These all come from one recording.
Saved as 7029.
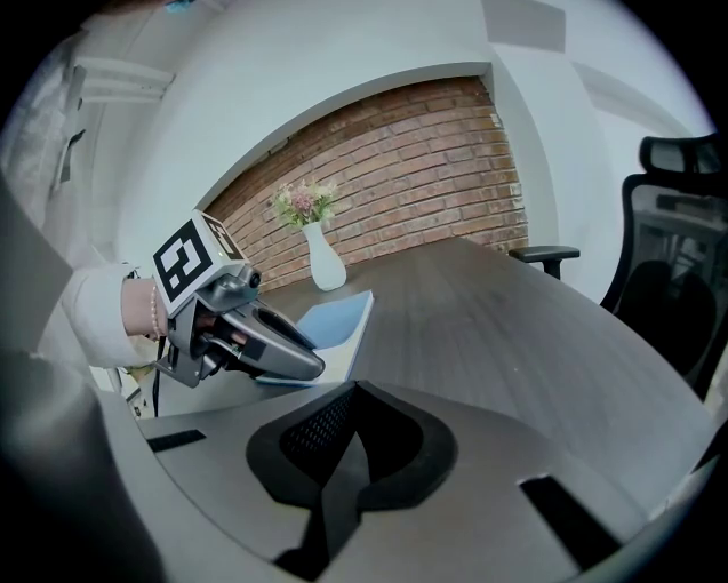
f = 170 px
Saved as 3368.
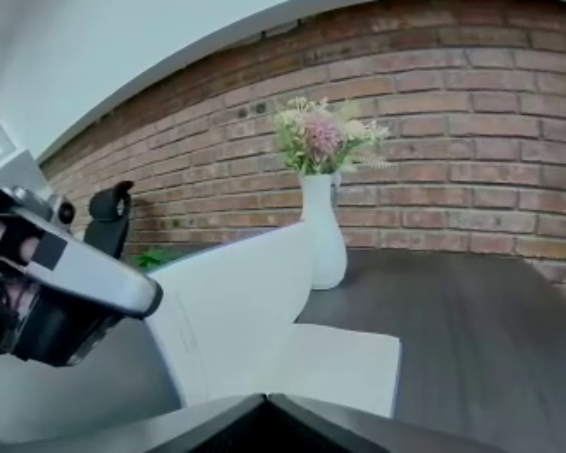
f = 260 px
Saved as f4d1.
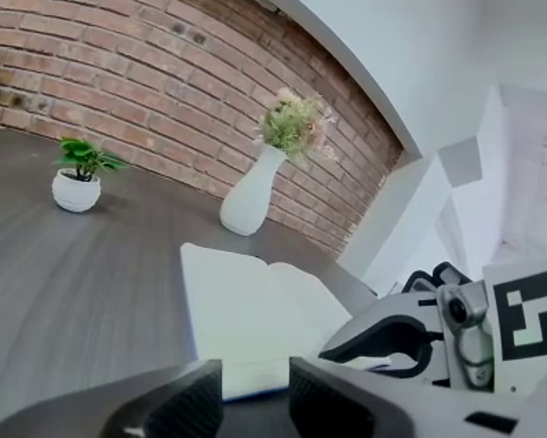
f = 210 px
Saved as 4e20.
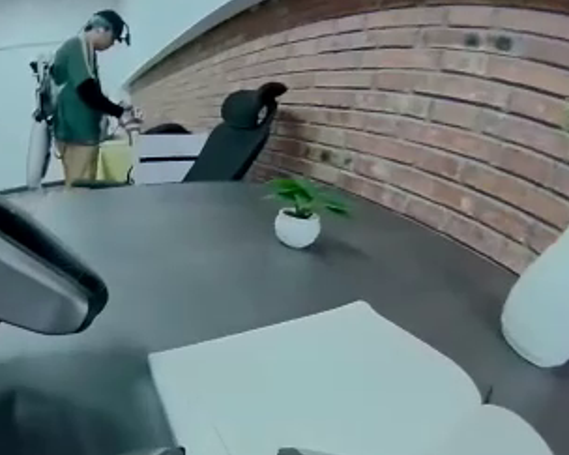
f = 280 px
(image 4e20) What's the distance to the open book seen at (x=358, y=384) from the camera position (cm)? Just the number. 18.0
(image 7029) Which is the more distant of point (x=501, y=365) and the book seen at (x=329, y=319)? book seen at (x=329, y=319)
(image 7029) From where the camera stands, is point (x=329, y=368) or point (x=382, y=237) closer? point (x=329, y=368)
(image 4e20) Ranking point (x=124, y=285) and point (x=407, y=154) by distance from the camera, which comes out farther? point (x=407, y=154)
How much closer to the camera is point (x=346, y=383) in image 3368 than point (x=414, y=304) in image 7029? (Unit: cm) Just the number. 5.8
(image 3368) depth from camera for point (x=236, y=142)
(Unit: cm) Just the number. 86.9
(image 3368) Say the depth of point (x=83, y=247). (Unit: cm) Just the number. 12.1
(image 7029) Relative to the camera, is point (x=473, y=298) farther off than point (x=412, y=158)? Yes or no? no
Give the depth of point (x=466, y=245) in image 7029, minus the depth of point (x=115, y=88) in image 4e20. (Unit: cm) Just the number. -286.8
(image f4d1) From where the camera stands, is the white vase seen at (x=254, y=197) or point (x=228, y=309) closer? point (x=228, y=309)
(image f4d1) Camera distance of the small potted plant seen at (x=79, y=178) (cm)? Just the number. 20.1
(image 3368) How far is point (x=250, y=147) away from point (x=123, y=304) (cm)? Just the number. 78.9
